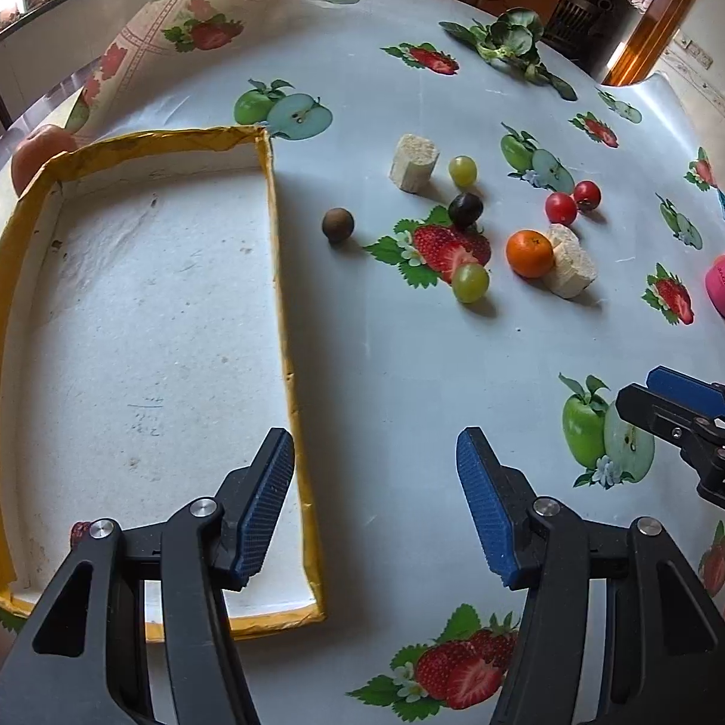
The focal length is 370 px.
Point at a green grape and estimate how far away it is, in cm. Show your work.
Pixel: (470, 281)
Opposite edges: (470, 263), (470, 303)
Size in the image = 303 - 263 = 40 px
Actual size ≈ 2.5 cm
Depth = focal length × actual size / size in the image = 370 × 2.5 / 40 = 23.1 cm
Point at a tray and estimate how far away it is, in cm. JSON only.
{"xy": [129, 362], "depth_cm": 17.3}
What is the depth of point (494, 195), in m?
0.287
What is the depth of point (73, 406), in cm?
15.4
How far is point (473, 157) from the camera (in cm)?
29.7
